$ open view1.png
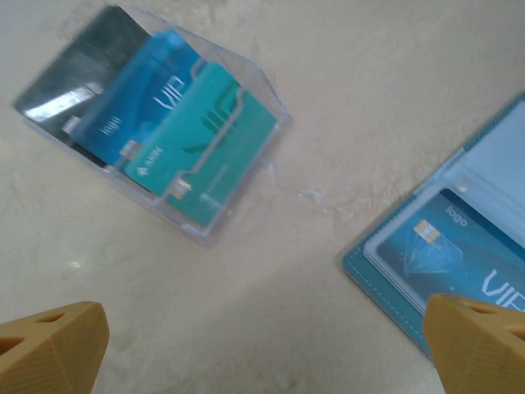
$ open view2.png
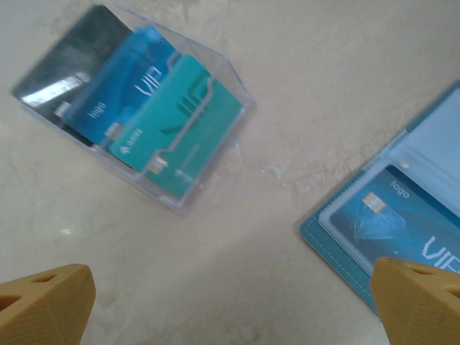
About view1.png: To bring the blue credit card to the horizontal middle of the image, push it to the right.
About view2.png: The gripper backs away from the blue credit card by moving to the right.
